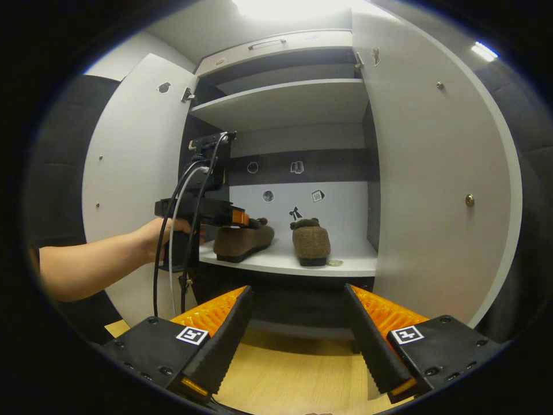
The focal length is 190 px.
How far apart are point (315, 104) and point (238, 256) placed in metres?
0.483

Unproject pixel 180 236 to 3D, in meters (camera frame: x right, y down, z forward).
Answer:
(-0.153, 0.049, 0.257)

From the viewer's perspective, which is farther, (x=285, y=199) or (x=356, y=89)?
(x=285, y=199)

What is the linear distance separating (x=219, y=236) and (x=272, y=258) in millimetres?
129

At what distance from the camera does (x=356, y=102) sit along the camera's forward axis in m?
0.382

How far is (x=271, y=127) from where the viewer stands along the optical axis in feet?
1.991

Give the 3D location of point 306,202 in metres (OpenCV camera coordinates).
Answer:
(0.100, -0.021, 0.599)

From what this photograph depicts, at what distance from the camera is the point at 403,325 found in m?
0.062

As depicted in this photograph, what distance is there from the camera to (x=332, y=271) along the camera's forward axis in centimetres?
30.3

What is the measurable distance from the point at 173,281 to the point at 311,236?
36.8 centimetres

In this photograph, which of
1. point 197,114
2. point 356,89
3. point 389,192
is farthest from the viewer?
point 197,114

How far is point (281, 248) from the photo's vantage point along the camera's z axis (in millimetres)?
477

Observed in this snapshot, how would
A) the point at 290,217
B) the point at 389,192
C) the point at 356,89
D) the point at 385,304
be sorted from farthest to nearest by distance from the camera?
the point at 290,217 → the point at 356,89 → the point at 389,192 → the point at 385,304

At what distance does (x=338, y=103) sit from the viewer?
0.405 meters

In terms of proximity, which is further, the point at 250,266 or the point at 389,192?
the point at 250,266

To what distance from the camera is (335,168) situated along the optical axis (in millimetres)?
560

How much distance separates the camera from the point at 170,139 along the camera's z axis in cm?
38.1

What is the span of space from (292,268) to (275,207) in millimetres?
336

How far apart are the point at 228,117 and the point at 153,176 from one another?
0.314m

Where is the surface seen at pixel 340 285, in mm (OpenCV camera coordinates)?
(204, 293, 527)

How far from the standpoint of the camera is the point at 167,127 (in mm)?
362

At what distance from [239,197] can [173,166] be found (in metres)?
0.312

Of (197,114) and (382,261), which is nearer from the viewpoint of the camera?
(382,261)
